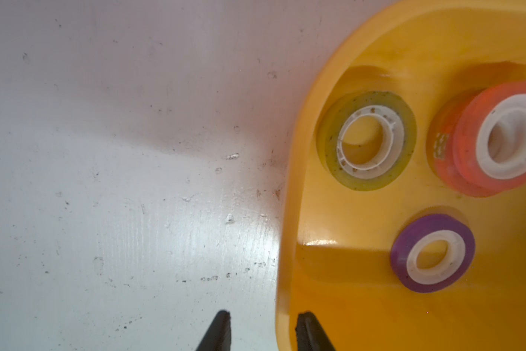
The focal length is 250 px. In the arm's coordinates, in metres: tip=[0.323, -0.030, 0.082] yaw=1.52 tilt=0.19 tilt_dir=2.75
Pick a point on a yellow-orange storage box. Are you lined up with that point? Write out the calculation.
Yellow-orange storage box: at (284, 274)
Going straight down, the gripper lands at: (254, 235)
Error right in the picture ≈ 0.009 m
Error up in the picture ≈ 0.017 m, ignoring height (the point only appears below the landing spot because of the viewpoint)
Picture right, in the arm's axes = (cos(yaw), sin(yaw)) = (cos(1.52), sin(1.52)) = (0.051, 0.999)
Picture up, in the arm's axes = (-sin(yaw), cos(yaw)) = (-0.999, 0.051)
Move = error right · picture right + error up · picture up = 0.009 · (0.051, 0.999) + 0.017 · (-0.999, 0.051) = (-0.017, 0.010) m
New position = tip + move = (0.323, -0.030) + (-0.017, 0.010) = (0.306, -0.020) m
Distance to move = √((-0.017)² + 0.010²) = 0.01972 m
Lined up (within 0.02 m)? 0.01972 < 0.02, so yes
